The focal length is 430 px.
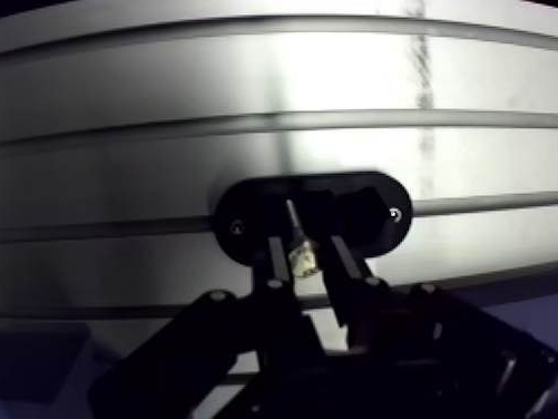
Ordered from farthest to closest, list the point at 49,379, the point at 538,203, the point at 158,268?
the point at 538,203, the point at 158,268, the point at 49,379

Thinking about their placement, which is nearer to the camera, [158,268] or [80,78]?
[80,78]

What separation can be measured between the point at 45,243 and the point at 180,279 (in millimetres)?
80

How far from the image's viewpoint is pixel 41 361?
0.638 feet

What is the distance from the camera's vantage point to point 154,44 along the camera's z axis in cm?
19.4

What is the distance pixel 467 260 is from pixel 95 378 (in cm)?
23.3

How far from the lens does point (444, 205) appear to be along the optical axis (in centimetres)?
23.7

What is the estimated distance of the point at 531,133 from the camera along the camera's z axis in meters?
0.229

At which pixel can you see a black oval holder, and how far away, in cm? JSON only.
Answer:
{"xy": [251, 217], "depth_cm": 21.0}

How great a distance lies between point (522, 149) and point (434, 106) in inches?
2.72

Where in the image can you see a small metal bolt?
[299, 261]

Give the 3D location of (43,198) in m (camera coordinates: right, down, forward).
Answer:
(-0.126, -0.006, 0.206)

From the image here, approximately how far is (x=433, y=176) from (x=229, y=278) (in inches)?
4.96

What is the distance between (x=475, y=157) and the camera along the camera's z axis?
22.8cm

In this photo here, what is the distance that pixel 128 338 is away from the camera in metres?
0.233

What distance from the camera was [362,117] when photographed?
220 millimetres

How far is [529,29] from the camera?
0.698ft

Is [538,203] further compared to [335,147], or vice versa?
[538,203]

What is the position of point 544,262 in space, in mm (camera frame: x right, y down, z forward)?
(185, 35, 253)
